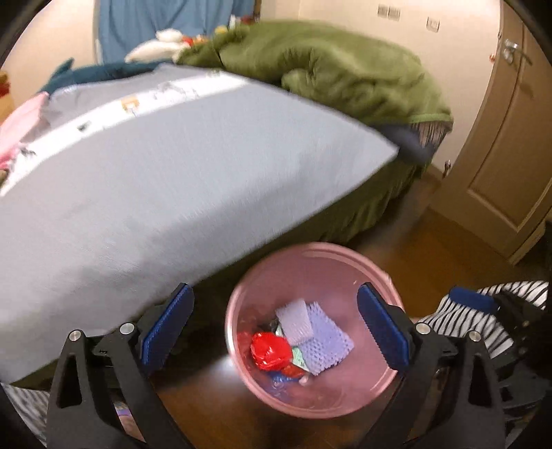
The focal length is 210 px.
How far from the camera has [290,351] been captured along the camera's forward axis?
35.2cm

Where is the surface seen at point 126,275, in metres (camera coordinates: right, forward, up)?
(-0.148, 0.168, -0.049)

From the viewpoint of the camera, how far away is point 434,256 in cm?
68.2

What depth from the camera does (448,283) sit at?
0.600m

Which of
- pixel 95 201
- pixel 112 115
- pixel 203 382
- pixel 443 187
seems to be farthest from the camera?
pixel 443 187

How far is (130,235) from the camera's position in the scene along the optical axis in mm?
182

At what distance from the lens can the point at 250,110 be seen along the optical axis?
406 millimetres

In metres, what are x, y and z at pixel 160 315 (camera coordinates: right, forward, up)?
(-0.052, 0.079, -0.041)

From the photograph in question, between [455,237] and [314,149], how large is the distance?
0.975 meters

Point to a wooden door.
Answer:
[511,144]

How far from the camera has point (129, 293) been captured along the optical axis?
0.169 metres

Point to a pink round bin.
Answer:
(345, 255)

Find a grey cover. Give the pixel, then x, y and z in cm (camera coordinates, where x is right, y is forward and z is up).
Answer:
(155, 172), at (-16.3, 24.6, 7.1)

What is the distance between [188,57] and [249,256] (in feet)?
4.191

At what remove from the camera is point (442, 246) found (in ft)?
2.383

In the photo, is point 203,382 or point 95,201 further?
point 203,382

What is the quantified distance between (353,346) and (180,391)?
0.397m

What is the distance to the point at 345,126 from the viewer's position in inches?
14.43

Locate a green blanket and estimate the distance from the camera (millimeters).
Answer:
(327, 76), 357 millimeters

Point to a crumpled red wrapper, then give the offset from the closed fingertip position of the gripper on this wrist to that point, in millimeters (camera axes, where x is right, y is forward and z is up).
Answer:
(270,351), offset (-10, 206, -193)

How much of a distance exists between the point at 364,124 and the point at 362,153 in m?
0.131
